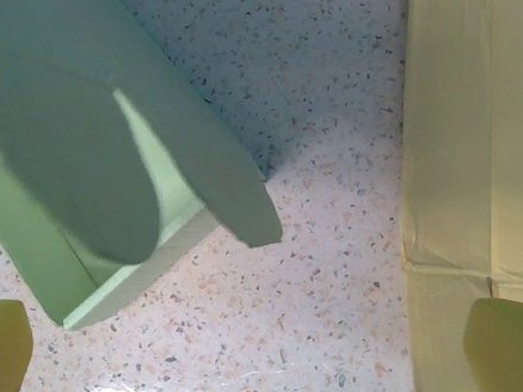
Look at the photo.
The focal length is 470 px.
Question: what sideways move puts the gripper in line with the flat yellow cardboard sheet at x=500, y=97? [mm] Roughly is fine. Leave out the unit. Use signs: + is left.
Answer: -106

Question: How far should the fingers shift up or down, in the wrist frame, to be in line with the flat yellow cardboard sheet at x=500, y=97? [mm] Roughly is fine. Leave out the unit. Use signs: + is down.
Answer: -7

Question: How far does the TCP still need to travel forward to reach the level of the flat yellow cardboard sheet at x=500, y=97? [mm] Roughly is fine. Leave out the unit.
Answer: 114

